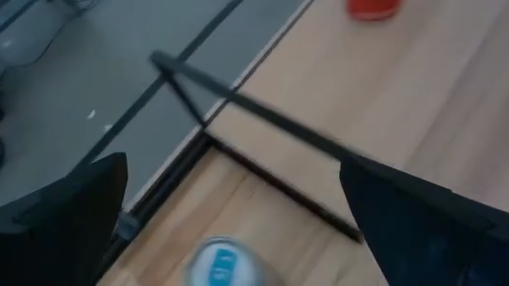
Input: Alignment to the blue-topped can @ (218, 265), two components please: lateral and vertical. Reply in plain English.
Output: 0.6 centimetres to the left and 10.4 centimetres down should do it.
Input: Along the gripper's forward direction, how far do the fingertips have left to the blue-topped can @ (218, 265)? Reply in plain English.
Output: About 5.9 centimetres along the axis.
